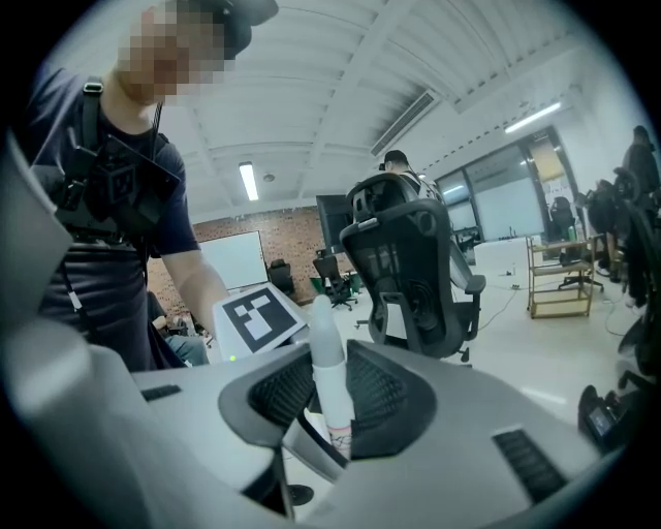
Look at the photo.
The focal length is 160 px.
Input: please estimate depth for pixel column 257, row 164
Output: roughly 7.9 feet
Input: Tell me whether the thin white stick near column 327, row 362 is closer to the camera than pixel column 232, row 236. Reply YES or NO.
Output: YES
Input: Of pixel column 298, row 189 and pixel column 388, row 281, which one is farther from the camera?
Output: pixel column 298, row 189
